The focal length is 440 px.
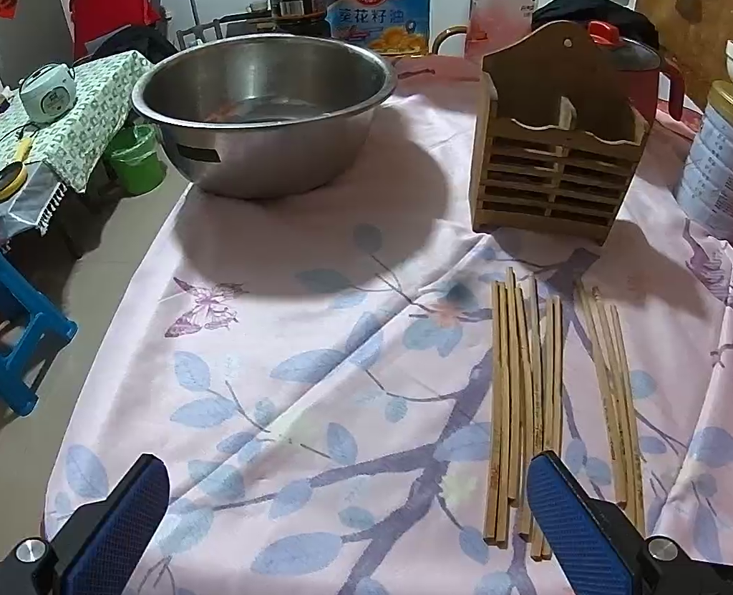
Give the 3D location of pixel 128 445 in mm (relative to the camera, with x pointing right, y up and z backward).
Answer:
(-167, -102, -264)

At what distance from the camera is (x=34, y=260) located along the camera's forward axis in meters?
1.505

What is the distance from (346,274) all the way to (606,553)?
32.0cm

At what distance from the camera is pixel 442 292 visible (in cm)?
35.8

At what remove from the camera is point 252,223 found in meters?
0.413

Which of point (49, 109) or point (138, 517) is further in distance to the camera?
point (49, 109)

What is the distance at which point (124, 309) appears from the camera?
0.350 m

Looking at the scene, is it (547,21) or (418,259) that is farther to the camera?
(547,21)

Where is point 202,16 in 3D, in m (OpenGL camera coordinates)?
(-1.008, 1.822, -2.252)

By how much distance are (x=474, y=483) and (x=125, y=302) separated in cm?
32.4

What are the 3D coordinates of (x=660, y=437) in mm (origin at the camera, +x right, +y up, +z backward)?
(225, -100, -268)

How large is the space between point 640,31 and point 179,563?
1.374 m

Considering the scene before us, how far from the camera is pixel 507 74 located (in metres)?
0.339

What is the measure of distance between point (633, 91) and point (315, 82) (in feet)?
1.329

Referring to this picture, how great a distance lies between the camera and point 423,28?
577 mm

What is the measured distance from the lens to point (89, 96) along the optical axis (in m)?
1.333

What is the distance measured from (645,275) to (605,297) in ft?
0.217

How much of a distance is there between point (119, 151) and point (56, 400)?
1.055 metres

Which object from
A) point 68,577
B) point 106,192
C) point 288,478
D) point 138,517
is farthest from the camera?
point 106,192

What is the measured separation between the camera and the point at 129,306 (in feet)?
1.146

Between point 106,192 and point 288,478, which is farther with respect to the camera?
point 106,192

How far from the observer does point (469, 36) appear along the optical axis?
58.7 centimetres

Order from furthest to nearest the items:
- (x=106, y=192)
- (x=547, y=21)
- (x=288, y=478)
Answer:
(x=106, y=192)
(x=547, y=21)
(x=288, y=478)
